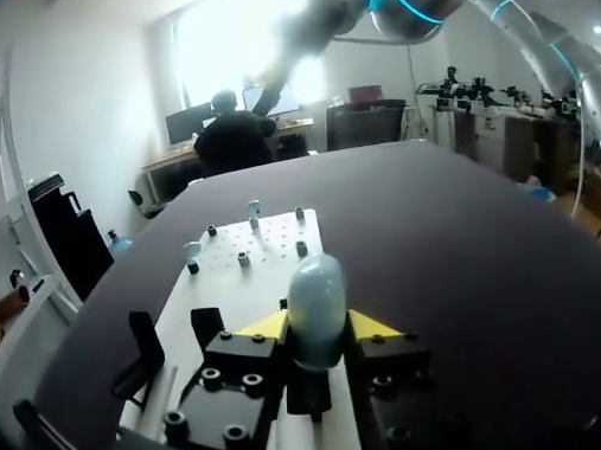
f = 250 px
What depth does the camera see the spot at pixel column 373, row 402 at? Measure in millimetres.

56mm

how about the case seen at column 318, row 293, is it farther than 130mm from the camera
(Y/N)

N

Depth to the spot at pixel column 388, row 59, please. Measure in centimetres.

215.8cm

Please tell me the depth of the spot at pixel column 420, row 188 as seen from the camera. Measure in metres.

0.340m

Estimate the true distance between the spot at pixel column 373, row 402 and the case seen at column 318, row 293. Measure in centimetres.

4.7cm

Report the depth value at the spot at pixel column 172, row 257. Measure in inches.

12.0in

